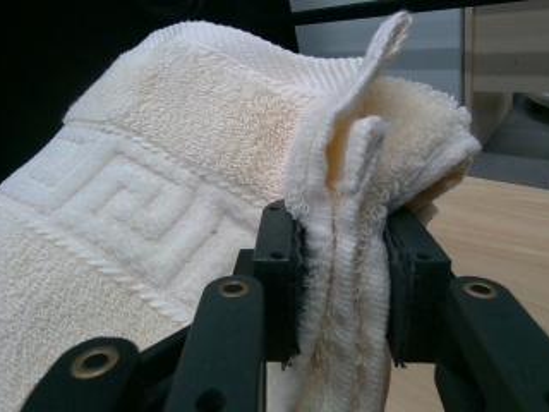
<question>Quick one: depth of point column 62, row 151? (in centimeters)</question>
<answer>About 12.8 cm.</answer>
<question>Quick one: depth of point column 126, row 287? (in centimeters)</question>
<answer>About 9.8 cm.</answer>
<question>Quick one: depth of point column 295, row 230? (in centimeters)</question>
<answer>About 8.6 cm.</answer>
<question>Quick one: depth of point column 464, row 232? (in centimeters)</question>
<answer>About 38.8 cm.</answer>
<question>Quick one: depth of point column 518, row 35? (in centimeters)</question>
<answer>About 110.9 cm.</answer>
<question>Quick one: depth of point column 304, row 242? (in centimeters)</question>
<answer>About 8.6 cm.</answer>
